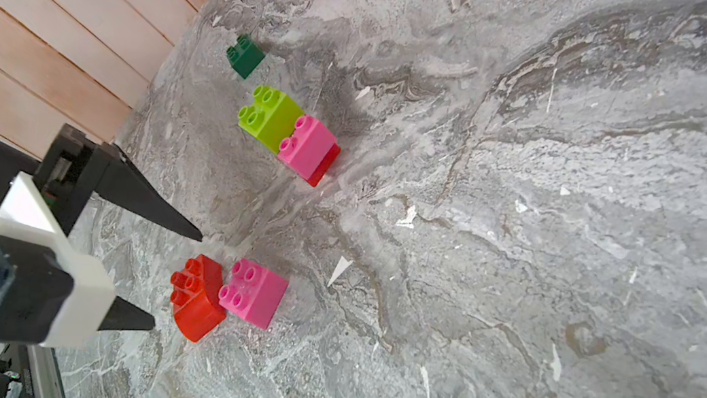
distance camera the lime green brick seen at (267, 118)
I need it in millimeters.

290 millimeters.

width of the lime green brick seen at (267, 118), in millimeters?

32 millimeters.

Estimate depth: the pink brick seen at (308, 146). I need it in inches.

11.5 inches.

